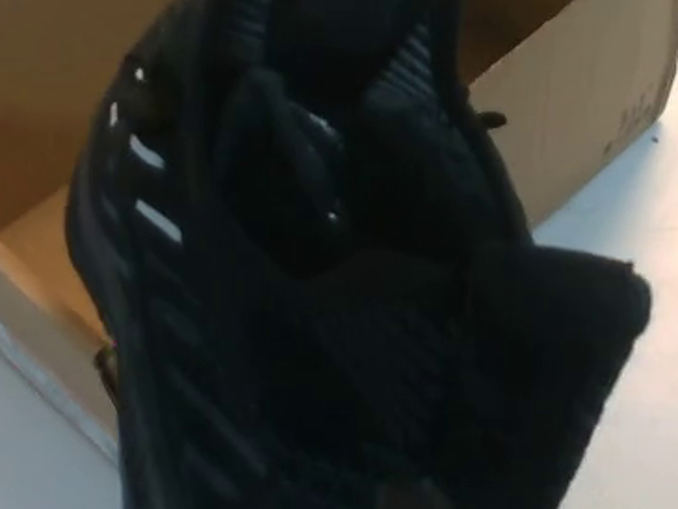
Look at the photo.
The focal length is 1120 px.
Using depth, how far is pixel (15, 268) from pixel (184, 78)? Measure in cm. roughly 18.2 cm
Compute the norm of the vector from pixel (177, 324) to pixel (82, 26). Measure in cm. Roughly 36.8 cm in a straight line.
Report the depth value at pixel (647, 45). Measure in cm. 50.6 cm, roughly.
How far is pixel (177, 324) from where the picture was taken? Measure in cm. The camera is 20.2 cm from pixel (177, 324).
Find the depth of pixel (82, 26). Measure in cm. Roughly 53.9 cm.
What's the range from the camera to pixel (15, 268)? Measure in cm. 37.2 cm.
Could you estimate how far pixel (182, 23) is from the camera? Measure in cm. Maybe 21.8 cm.
What's the distance to pixel (433, 212) from the camera position? Measure in cm. About 21.0 cm.
